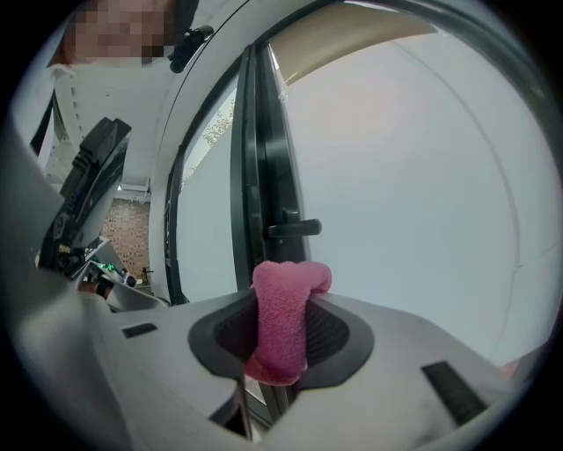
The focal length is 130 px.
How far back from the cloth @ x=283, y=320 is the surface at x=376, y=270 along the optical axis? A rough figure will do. The gap is 12 centimeters.
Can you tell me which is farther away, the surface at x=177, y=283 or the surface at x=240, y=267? The surface at x=177, y=283 sits farther back.
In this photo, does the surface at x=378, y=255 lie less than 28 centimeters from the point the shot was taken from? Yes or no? yes
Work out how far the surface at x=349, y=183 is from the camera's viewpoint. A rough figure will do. 24 centimeters.
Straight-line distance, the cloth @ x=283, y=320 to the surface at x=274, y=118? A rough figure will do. About 46 centimeters apart.
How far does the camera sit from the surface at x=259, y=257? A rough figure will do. Approximately 29 centimeters.
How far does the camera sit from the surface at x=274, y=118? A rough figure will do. Roughly 34 centimeters from the viewpoint.
